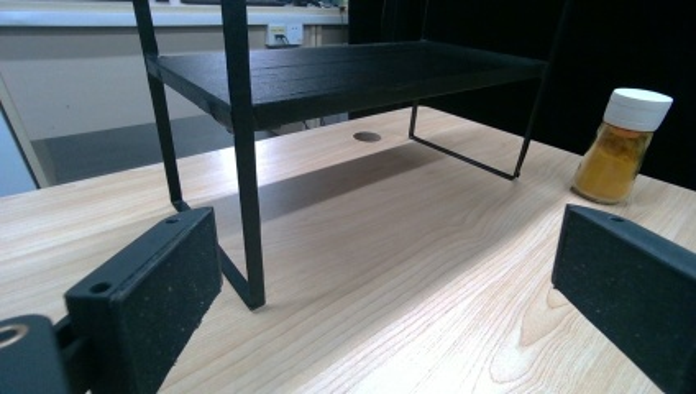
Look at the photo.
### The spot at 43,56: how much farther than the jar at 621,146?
65.8 cm.

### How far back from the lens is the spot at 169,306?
7.2 cm.

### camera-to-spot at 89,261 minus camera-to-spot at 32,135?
-89.4 cm.

